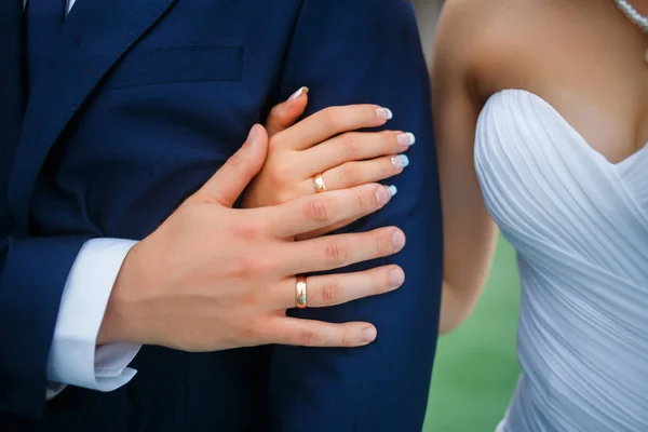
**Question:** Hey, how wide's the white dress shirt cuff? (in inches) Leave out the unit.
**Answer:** 2.3

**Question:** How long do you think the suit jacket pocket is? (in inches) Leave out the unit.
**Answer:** 3.5

